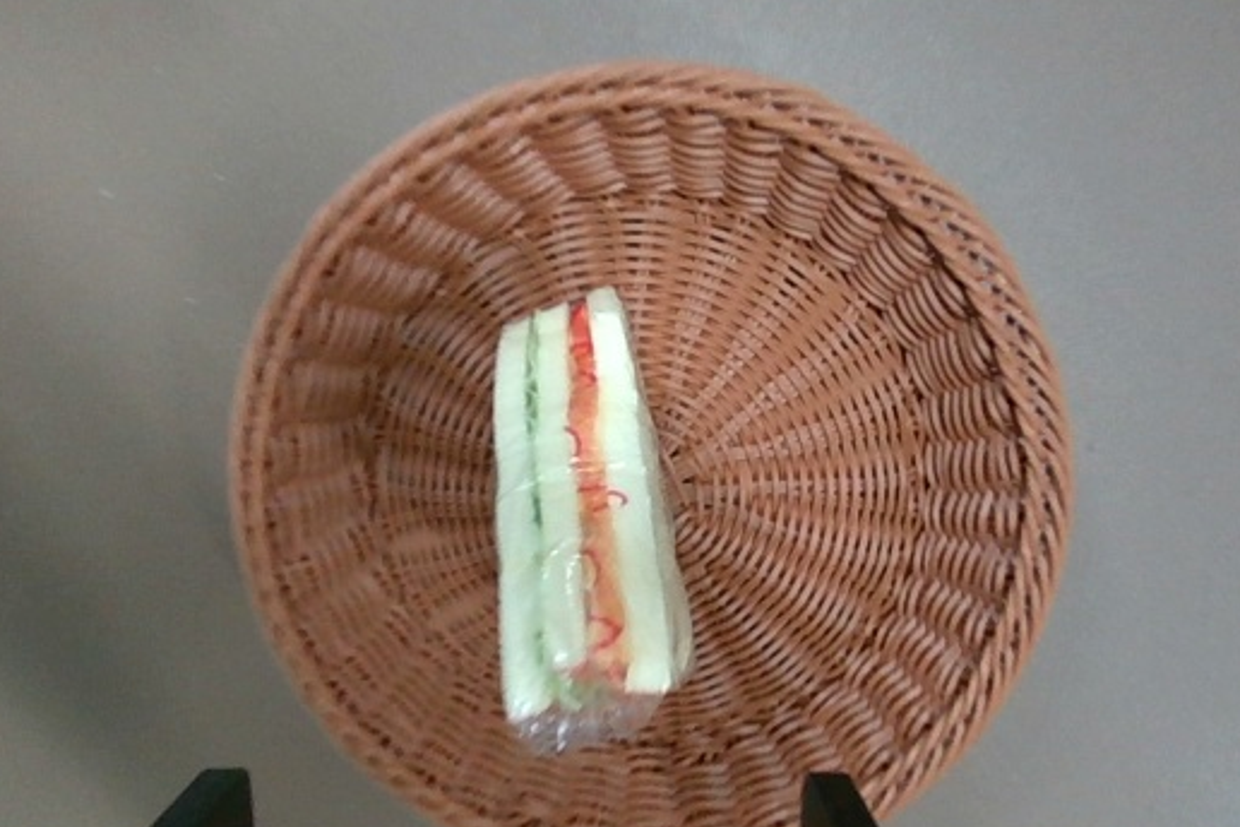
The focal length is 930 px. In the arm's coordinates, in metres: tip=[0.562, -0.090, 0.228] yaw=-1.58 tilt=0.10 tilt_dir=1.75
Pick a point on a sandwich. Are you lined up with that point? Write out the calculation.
Sandwich: at (585, 525)
Spot straight below the gripper: (596, 596)
Gap right in the image ≈ -0.004 m
Gap up in the image ≈ 0.018 m
Image right, in the arm's axes = (cos(yaw), sin(yaw)) = (cos(-1.58), sin(-1.58)) = (-0.009, -1.000)
Image up, in the arm's axes = (-sin(yaw), cos(yaw)) = (1.000, -0.009)
Move = gap right × image right + gap up × image up = -0.004 × (-0.009, -1.000) + 0.018 × (1.000, -0.009) = (0.018, 0.004) m
Target = tip + move = (0.562, -0.090) + (0.018, 0.004) = (0.580, -0.086) m
Distance to move = √(0.018² + 0.004²) = 0.018 m
Lined up (within 0.02 m)? 0.018 < 0.02, so yes
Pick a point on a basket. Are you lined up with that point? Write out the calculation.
Basket: at (887, 402)
Spot straight below the gripper: (596, 596)
Gap right in the image ≈ 0.102 m
Gap up in the image ≈ 0.046 m
Image right, in the arm's axes = (cos(yaw), sin(yaw)) = (cos(-1.58), sin(-1.58)) = (-0.009, -1.000)
Image up, in the arm's axes = (-sin(yaw), cos(yaw)) = (1.000, -0.009)
Move = gap right × image right + gap up × image up = 0.102 × (-0.009, -1.000) + 0.046 × (1.000, -0.009) = (0.045, -0.102) m
Target = tip + move = (0.562, -0.090) + (0.045, -0.102) = (0.607, -0.192) m
Distance to move = √(0.045² + (-0.102)²) = 0.111 m
Lined up (within 0.02 m)? 0.111 ≥ 0.02, so no
